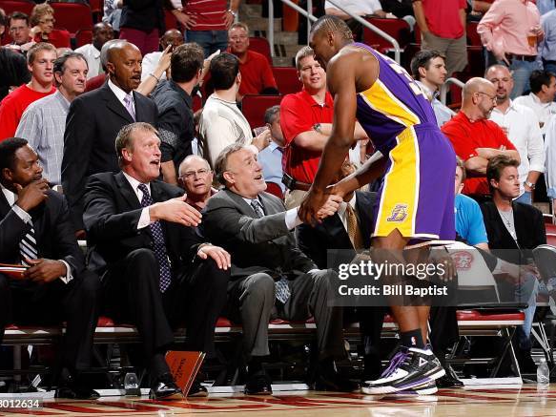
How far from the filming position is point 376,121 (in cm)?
1082

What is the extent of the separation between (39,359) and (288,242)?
1.55m

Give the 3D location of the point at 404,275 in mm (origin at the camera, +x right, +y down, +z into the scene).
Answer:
(605, 319, 10712)

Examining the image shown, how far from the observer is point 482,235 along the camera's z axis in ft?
47.0

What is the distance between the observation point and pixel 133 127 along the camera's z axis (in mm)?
11780

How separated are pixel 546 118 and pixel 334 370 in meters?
10.0

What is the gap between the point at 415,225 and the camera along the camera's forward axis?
34.6 ft

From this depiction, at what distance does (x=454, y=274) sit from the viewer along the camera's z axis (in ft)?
40.9

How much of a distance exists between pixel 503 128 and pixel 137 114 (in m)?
5.88

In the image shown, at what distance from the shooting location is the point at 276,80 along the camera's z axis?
22.4 metres

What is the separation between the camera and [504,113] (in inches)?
750

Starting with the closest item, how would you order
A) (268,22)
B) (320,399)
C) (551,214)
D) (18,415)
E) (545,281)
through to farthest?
(18,415)
(320,399)
(545,281)
(551,214)
(268,22)

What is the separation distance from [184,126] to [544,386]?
10.7ft

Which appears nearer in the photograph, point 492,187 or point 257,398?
point 257,398

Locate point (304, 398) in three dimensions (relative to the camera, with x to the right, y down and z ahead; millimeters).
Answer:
(128, 913, 10797)

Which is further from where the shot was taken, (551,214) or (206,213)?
(551,214)

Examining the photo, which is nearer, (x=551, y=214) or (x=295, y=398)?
(x=295, y=398)

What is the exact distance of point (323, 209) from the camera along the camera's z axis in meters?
11.0

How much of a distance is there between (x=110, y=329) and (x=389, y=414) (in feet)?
9.30

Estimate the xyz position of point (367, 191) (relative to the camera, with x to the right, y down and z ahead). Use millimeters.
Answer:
(571, -109, 14306)

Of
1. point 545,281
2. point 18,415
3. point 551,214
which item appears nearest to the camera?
point 18,415

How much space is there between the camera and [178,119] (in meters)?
14.5

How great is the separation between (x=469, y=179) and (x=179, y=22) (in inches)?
262
